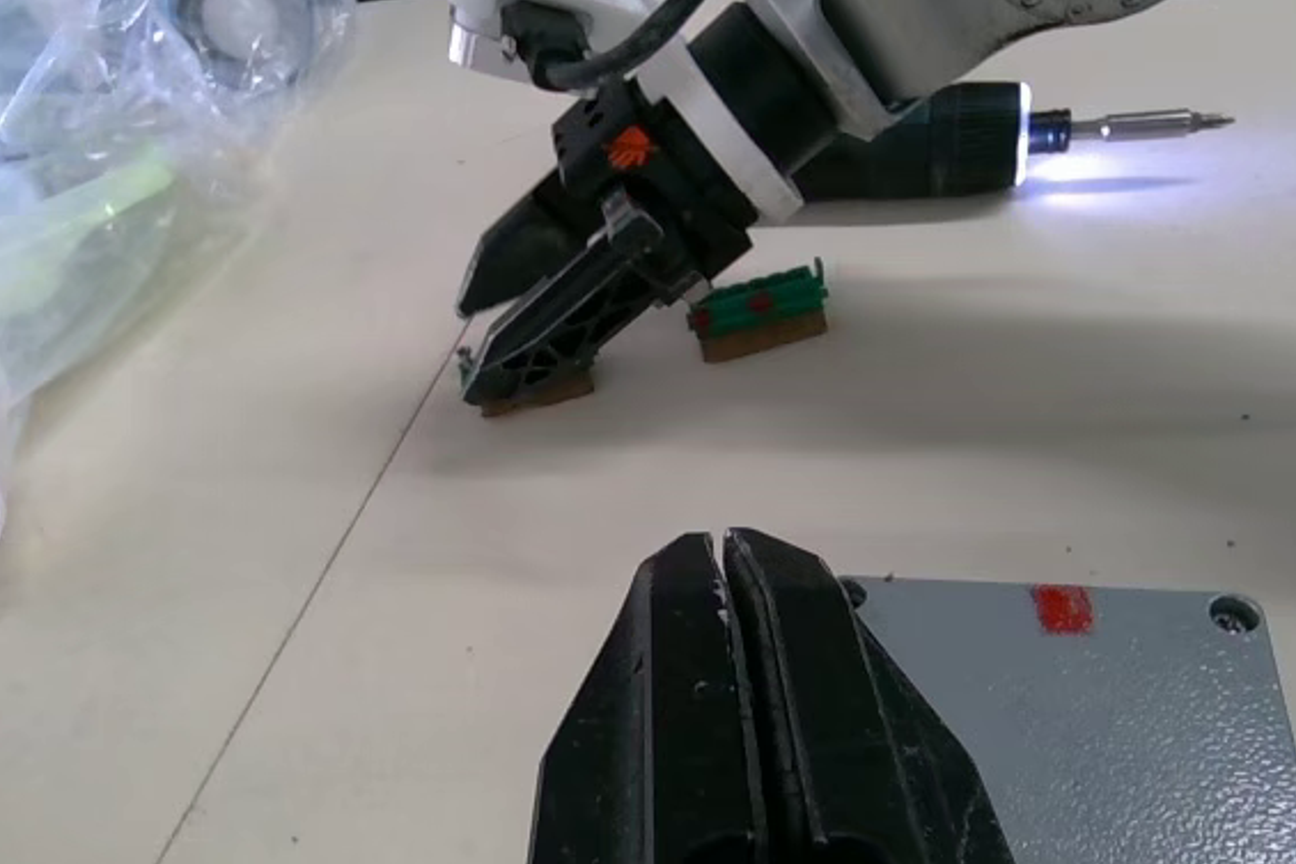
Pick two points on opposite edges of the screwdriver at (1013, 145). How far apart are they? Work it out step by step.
Actual size: about 3.4 cm
Edge pixels: (1010, 83), (1015, 184)
Size in pixels = sqrt((1015 - 1010)^2 + (184 - 83)^2) = 101 px
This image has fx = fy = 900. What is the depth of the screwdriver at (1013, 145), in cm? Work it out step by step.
Depth = focal length * actual size / size in pixels = 900 * 3.4 / 101 = 30.3 cm
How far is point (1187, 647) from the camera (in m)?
0.15
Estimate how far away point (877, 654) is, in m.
0.07
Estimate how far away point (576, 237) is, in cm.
27.2
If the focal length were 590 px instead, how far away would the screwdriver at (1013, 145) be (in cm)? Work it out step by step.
Depth = focal length * actual size / size in pixels = 590 * 3.4 / 101 = 19.9 cm
